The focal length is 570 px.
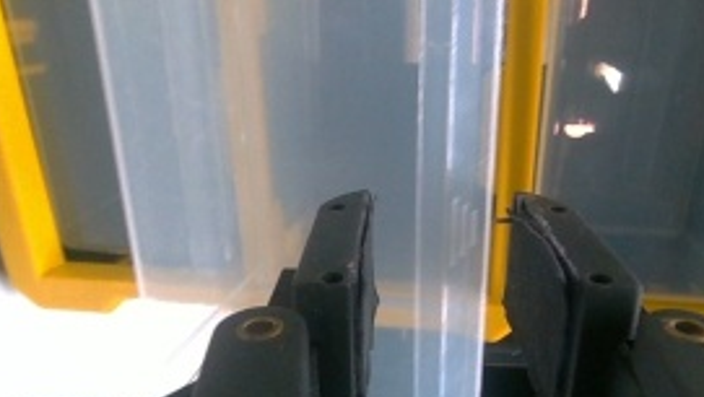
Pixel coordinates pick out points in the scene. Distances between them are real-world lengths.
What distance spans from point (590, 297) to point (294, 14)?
14.6cm

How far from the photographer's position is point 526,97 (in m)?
0.180

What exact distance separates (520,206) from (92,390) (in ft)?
0.907

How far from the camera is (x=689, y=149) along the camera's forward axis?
0.743 ft

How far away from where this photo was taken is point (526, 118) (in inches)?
7.17

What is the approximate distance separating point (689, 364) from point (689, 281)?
0.174 metres

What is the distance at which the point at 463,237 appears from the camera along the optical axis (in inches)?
3.33

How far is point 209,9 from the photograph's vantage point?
0.187m

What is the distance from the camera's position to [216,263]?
0.710ft

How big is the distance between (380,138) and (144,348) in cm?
23.3

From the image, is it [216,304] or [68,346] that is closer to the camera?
[216,304]

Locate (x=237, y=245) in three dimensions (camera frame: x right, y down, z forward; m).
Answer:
(-0.042, 0.018, 0.215)

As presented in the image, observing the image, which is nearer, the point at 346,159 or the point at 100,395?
the point at 346,159

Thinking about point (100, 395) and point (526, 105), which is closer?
point (526, 105)

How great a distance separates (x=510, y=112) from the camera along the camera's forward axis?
18.3 cm

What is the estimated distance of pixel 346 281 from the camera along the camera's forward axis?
0.079 metres

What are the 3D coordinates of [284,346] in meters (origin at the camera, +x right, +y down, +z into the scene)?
(-0.008, 0.018, 0.069)

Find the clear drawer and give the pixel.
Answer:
(289, 110)
